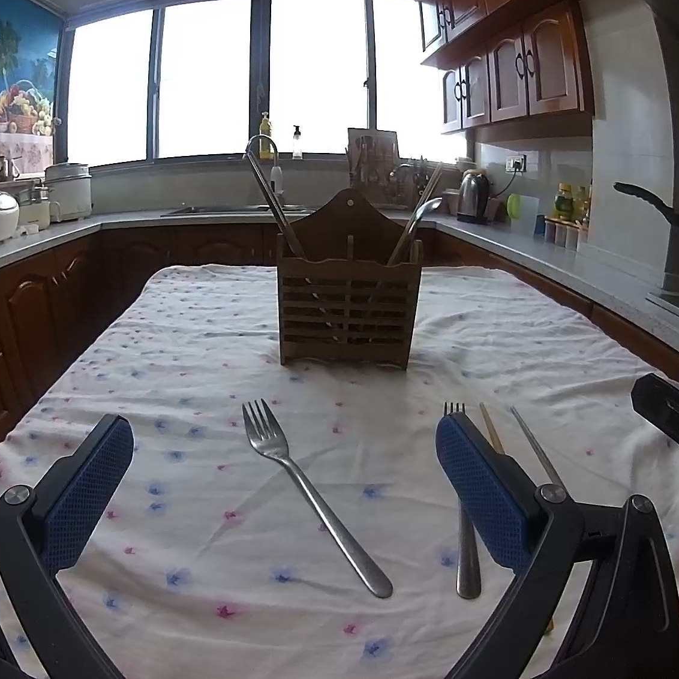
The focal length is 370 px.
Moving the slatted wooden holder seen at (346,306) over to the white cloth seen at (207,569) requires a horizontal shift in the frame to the left.
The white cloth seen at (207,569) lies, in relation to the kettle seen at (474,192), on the left side of it in the image.
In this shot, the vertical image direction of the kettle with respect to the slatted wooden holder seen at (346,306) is up.
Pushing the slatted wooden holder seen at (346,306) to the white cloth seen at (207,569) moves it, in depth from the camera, closer
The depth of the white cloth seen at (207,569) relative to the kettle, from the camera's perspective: closer.
